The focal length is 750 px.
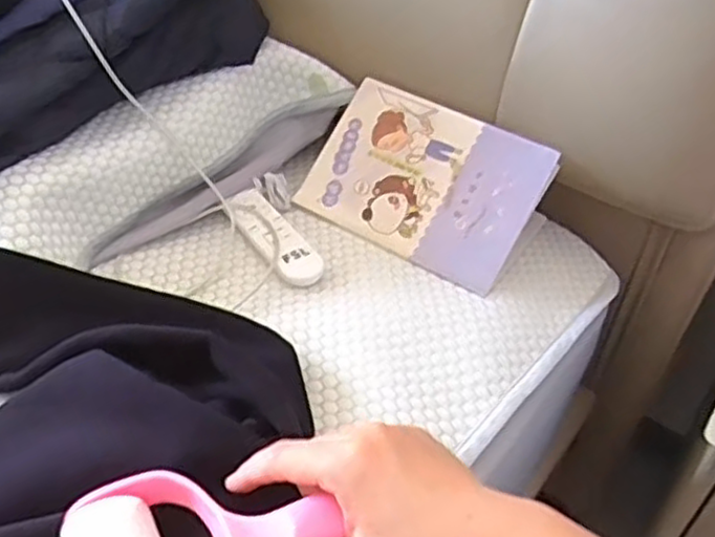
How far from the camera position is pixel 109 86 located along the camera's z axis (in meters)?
0.581

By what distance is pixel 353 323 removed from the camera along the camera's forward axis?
1.878 feet

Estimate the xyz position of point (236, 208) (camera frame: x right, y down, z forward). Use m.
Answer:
(-0.106, -0.053, 0.652)

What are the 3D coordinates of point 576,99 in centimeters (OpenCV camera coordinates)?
(18.1, -14.0, 61.8)

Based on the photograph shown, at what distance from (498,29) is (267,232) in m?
0.260

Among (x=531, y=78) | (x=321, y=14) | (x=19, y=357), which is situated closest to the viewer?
(x=19, y=357)

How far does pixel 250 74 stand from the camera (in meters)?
0.672

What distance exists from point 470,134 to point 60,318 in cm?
37.2

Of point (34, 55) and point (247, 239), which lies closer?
point (34, 55)

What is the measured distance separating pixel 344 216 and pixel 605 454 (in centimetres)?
59.5

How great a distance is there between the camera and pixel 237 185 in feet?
2.222

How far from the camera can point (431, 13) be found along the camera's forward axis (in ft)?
2.168

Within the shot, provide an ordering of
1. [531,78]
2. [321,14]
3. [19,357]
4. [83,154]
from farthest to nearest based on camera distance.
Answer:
[321,14]
[531,78]
[83,154]
[19,357]

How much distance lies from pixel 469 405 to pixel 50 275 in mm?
317

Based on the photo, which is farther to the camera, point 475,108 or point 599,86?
point 475,108

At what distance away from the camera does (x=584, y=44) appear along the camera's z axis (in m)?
0.587

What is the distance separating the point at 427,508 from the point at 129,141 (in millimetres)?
392

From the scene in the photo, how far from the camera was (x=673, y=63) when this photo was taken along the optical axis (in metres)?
0.556

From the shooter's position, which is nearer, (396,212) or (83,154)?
(83,154)

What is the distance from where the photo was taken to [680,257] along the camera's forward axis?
70.0cm

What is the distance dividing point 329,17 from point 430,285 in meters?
0.281

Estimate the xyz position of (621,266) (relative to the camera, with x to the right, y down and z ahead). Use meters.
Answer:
(0.271, -0.002, 0.767)

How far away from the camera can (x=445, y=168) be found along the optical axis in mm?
660
